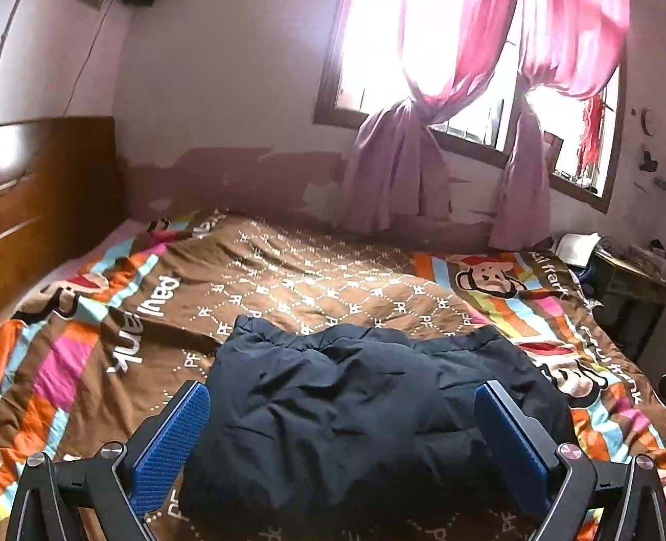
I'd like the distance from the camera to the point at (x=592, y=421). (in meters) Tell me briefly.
0.508 m from the camera.
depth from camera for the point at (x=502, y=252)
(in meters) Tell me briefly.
About 1.335 m from the camera.
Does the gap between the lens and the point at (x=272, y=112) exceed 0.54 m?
yes
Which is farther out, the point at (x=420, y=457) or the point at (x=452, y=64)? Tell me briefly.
The point at (x=452, y=64) is farther.
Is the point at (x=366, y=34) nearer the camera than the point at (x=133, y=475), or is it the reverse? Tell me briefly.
the point at (x=133, y=475)
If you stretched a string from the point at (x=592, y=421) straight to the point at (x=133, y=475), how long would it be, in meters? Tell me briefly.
The distance is about 0.887 m.
